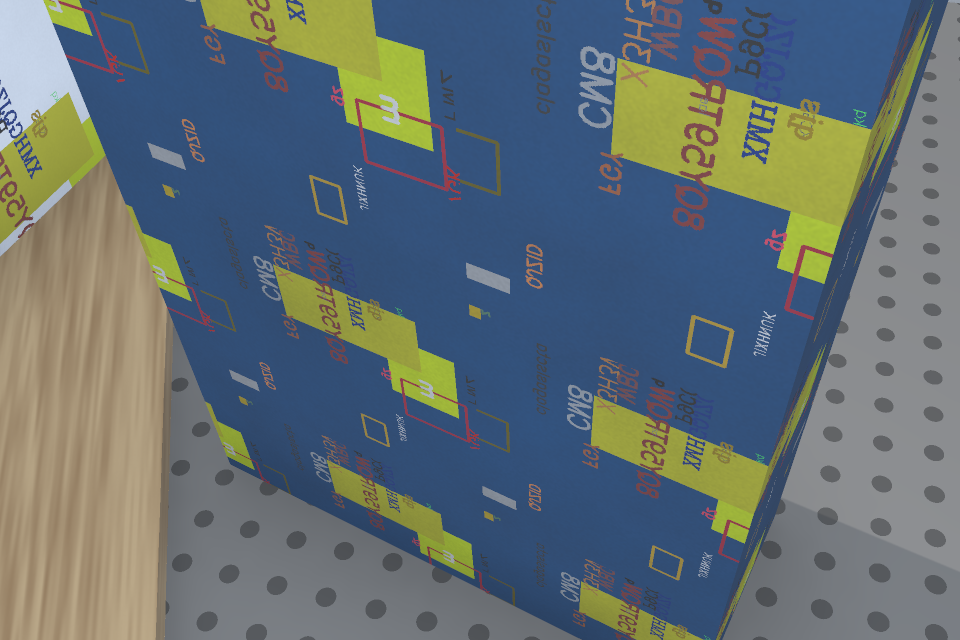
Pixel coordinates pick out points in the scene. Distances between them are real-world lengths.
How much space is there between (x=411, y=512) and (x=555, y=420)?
0.080m

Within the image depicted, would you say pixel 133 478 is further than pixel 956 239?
No

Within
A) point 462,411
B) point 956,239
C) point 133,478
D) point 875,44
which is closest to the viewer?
point 875,44

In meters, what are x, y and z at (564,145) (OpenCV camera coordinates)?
(0.013, -0.026, 0.155)

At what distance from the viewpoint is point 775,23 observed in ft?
0.407

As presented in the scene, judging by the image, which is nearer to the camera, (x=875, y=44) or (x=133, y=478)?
(x=875, y=44)

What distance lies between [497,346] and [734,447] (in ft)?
0.157

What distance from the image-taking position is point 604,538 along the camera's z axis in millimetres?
232

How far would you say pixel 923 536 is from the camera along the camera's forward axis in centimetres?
29.3

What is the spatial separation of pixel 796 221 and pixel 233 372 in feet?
0.552

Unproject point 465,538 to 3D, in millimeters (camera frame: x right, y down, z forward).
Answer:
(-4, 56, 269)

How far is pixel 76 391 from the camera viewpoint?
329mm

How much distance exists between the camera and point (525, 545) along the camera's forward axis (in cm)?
25.4

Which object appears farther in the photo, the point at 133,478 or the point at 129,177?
the point at 133,478

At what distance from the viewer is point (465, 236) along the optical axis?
0.182 metres

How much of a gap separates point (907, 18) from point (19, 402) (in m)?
0.290

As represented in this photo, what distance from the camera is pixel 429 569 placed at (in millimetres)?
293

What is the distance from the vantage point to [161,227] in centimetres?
23.5

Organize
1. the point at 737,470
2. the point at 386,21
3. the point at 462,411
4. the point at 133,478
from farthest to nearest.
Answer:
1. the point at 133,478
2. the point at 462,411
3. the point at 737,470
4. the point at 386,21

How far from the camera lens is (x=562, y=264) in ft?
0.572

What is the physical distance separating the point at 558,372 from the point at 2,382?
0.215 metres

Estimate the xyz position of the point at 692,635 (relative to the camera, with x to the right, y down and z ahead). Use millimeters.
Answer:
(49, 73, 243)

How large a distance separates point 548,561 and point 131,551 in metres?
0.119
